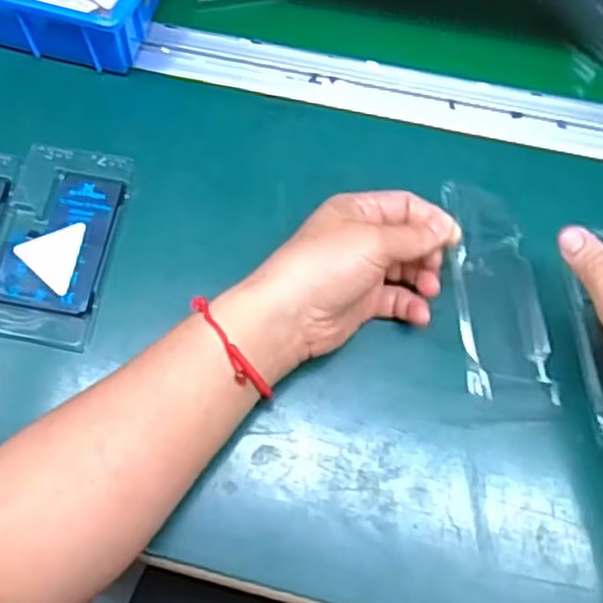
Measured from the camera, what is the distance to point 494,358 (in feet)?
1.467

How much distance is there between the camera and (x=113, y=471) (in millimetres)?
364

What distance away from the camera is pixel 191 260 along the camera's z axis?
464 mm

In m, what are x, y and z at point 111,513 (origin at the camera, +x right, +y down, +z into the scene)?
(-0.091, 0.100, 0.365)

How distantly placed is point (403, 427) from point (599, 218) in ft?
0.592

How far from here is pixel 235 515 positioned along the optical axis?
1.384 ft

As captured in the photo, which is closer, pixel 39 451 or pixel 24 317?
pixel 39 451

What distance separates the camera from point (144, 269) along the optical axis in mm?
459

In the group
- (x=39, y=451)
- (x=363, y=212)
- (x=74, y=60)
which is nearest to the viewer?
(x=39, y=451)

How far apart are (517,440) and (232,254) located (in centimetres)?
19.7

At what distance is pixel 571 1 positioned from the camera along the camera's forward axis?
1.626 ft

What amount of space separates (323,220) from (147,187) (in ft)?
0.467

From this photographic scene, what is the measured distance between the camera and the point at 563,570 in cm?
41.8

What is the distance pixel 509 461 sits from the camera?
0.433 m

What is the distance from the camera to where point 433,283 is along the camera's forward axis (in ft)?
1.388

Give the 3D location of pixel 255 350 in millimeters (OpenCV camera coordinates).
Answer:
(-24, 24, 383)

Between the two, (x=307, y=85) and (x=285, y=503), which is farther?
(x=307, y=85)

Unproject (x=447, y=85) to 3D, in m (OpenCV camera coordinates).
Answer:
(0.102, -0.151, 0.507)

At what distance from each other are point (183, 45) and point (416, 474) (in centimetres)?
32.6

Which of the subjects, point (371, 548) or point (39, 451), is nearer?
point (39, 451)

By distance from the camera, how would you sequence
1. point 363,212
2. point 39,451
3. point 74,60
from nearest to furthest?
point 39,451 < point 363,212 < point 74,60

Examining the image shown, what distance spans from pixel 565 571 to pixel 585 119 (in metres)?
0.283

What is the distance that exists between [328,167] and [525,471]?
215 mm
